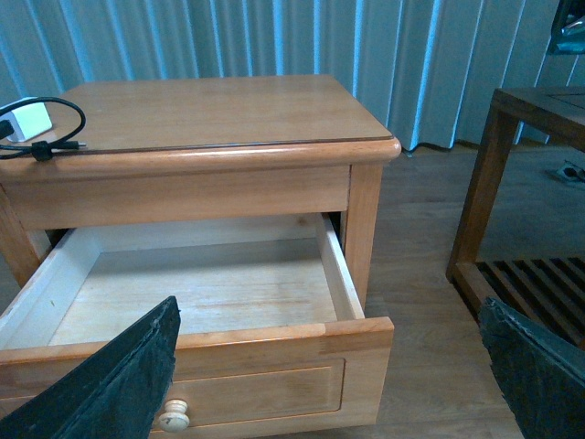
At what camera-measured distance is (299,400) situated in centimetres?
32.8

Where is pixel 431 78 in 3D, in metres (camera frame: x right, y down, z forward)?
(0.584, -0.614, 1.523)

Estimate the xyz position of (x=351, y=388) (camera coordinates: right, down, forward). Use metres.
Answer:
(0.052, 0.148, 0.326)

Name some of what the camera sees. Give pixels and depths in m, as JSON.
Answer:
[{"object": "dark wooden slatted rack", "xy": [487, 174], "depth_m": 0.760}, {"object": "charger", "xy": [27, 120], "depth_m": 0.388}, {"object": "drawer", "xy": [229, 367], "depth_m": 0.293}]

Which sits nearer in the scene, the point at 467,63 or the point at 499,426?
the point at 499,426

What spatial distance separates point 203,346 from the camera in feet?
0.91

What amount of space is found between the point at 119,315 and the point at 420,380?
55.2 centimetres

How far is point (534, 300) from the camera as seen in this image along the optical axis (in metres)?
0.79

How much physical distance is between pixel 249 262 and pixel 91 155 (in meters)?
0.25

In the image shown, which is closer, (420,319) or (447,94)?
(420,319)

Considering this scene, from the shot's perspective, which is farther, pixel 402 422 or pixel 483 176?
pixel 483 176

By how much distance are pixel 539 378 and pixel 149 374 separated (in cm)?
8.6

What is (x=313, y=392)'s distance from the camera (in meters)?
0.32

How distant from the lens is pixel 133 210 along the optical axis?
0.41 metres

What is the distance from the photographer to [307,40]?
1386mm

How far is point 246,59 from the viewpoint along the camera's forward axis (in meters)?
1.40

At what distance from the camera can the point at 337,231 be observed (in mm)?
486

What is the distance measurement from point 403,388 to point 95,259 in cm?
57.9
